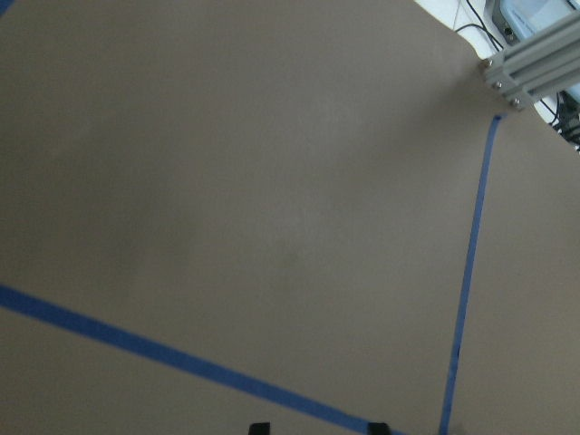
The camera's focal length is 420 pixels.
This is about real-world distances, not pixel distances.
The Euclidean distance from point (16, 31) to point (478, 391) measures 416 mm.
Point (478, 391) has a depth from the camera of 354 mm.
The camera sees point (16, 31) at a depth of 234 mm.
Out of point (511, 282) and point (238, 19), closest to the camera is point (238, 19).
